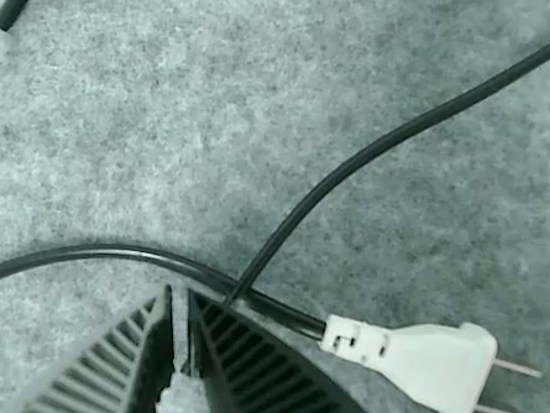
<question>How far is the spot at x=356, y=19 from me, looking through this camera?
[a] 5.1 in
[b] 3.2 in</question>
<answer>a</answer>
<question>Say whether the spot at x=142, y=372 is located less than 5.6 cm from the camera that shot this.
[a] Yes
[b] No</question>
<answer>b</answer>
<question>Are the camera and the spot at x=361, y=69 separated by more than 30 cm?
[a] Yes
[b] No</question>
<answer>b</answer>
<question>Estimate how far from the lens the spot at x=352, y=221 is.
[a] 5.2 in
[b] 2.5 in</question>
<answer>a</answer>
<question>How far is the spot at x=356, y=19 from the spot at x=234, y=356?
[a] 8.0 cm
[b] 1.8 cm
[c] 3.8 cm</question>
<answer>a</answer>
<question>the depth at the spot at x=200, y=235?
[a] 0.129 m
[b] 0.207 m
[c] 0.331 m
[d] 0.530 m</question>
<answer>a</answer>
